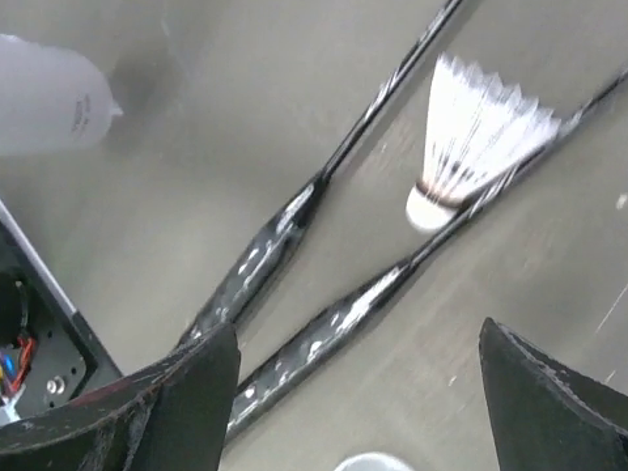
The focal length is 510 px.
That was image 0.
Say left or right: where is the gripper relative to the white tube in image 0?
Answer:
right
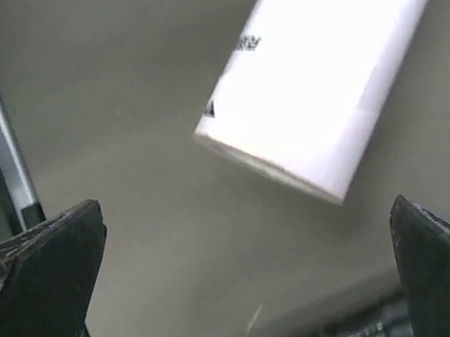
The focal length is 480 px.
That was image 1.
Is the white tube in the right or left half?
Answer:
right
